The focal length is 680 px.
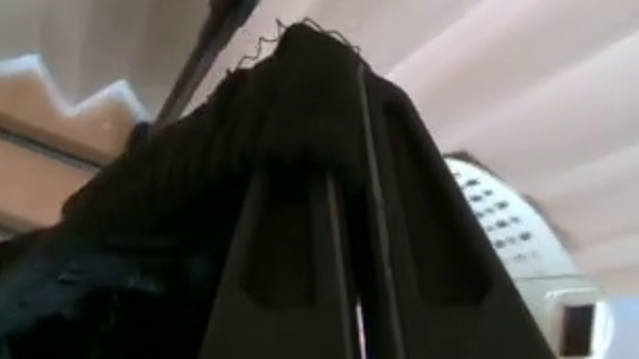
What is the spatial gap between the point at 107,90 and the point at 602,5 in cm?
89.0

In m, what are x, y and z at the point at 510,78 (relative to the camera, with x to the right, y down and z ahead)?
(0.239, -0.127, 0.838)

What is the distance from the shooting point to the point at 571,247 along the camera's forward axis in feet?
4.185

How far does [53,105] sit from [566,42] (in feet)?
2.977

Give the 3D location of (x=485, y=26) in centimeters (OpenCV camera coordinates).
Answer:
(18.7, -17.3, 74.9)

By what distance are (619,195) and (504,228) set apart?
22.8cm

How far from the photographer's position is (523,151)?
39.61 inches

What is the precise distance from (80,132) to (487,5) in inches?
32.26

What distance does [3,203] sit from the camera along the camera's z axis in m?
1.141

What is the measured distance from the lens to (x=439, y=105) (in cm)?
95.0

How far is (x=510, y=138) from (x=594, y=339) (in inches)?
16.19

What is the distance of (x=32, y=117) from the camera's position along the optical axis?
119.8 centimetres

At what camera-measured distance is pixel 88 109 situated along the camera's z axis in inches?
48.96

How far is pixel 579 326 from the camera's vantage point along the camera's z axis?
1.180 metres

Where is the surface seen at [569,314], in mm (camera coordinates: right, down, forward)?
(435, 232, 1205)

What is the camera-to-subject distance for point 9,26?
1.078 metres

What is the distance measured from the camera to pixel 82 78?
1138mm
